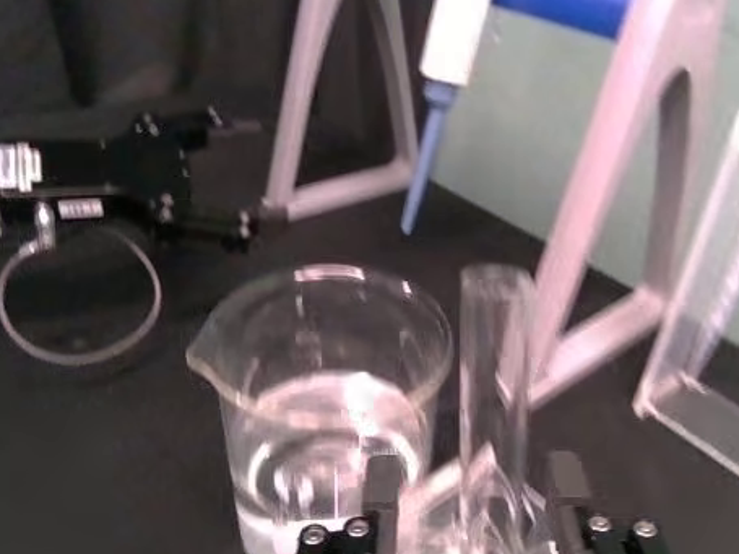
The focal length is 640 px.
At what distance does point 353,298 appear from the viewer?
29.1 cm

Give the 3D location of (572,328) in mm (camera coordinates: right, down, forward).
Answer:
(150, 39, 462)

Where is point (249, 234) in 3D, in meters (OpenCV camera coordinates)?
(-0.069, -0.025, 0.381)

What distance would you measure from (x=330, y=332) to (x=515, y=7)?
0.695 ft

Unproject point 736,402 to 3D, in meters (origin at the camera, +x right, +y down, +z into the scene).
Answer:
(0.234, 0.080, 0.388)

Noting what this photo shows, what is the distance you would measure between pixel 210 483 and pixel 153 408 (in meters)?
0.068

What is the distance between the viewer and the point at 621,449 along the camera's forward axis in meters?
0.356

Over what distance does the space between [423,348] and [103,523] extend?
181 millimetres

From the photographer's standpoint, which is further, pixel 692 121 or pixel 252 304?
pixel 692 121

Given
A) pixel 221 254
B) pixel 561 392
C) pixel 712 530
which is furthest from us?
pixel 221 254

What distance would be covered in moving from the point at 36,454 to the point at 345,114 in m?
0.738

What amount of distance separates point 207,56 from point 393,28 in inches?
14.64

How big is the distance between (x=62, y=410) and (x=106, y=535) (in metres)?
0.094

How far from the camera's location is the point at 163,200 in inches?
14.27

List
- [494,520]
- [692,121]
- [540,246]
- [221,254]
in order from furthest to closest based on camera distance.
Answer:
1. [540,246]
2. [221,254]
3. [692,121]
4. [494,520]

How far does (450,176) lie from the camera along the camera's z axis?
1050 millimetres

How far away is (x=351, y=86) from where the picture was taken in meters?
0.976

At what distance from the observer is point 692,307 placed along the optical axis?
0.337 metres

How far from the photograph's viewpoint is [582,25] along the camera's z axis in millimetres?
325

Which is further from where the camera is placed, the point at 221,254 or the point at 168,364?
the point at 221,254

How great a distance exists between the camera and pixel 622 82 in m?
0.299

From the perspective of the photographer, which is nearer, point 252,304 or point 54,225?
point 252,304

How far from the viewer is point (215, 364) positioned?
0.244m
